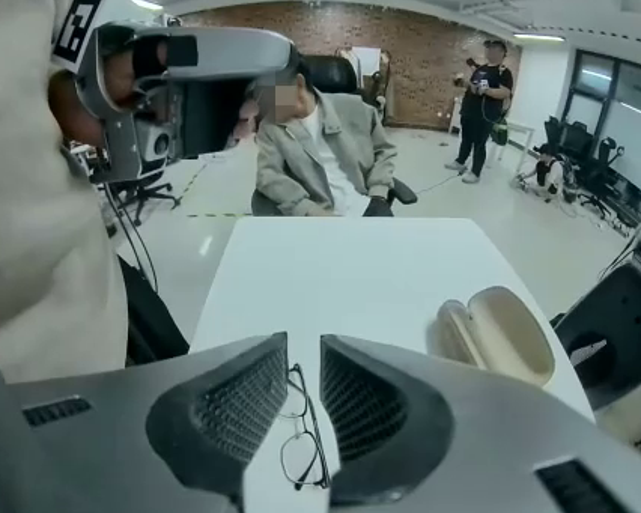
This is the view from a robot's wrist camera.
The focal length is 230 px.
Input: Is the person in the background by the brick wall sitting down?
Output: No, that person is standing.
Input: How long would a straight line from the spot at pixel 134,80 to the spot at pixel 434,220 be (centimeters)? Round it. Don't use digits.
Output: Sixty centimetres
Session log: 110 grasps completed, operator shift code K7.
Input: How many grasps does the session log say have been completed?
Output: 110 grasps
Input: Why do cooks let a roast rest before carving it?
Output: Resting lets the juices settle back through the meat, so less runs out when it is cut.
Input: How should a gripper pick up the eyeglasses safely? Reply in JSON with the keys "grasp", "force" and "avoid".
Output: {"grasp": "hold the frame at the bridge or a folded temple arm", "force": "gentle", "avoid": "touching or squeezing the lenses"}
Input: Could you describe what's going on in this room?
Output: A gripper reaches over a white table in a bright room with a brick wall, and another gripper device is held up at the left. Someone in a light jacket sits in a chair across the table, while a person in dark clothes stands farther back. Office chairs and other equipment are scattered around the sides of the room.
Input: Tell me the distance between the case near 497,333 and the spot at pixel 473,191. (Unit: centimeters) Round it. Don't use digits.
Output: Two hundred sixty-four centimetres
